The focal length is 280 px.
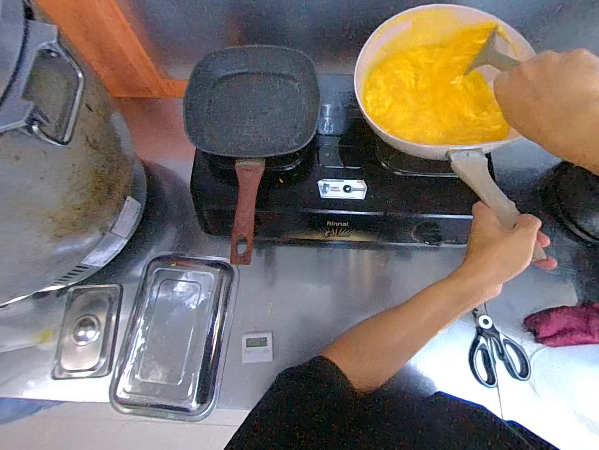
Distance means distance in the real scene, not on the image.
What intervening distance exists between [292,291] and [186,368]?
242 mm

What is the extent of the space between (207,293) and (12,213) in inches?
12.13

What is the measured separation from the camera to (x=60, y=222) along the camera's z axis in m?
0.356

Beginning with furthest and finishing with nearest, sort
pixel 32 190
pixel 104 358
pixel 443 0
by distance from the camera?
pixel 443 0
pixel 104 358
pixel 32 190

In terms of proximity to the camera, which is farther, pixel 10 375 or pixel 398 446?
pixel 10 375

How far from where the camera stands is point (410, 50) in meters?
0.540

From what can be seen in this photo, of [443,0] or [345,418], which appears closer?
[345,418]

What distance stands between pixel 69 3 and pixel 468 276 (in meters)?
0.802

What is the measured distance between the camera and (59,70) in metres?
0.323

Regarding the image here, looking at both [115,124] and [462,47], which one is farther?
[462,47]

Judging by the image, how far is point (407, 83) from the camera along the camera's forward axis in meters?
0.526

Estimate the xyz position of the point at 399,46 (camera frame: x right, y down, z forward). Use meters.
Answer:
(0.189, -0.338, 0.531)

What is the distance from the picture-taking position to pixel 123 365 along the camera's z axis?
1.620 ft

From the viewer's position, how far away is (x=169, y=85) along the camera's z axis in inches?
32.06

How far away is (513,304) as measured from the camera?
27.23 inches

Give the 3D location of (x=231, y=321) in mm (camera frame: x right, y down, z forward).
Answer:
(-133, 189, 549)

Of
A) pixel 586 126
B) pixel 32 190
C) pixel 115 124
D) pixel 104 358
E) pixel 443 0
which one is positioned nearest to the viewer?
pixel 586 126

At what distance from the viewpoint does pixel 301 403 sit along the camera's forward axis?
1.120 feet

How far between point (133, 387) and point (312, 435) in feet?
1.074

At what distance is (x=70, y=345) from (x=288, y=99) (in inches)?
24.45

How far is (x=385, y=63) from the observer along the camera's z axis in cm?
53.7

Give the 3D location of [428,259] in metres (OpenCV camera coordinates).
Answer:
(0.292, 0.078, 0.632)

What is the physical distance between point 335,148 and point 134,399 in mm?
569
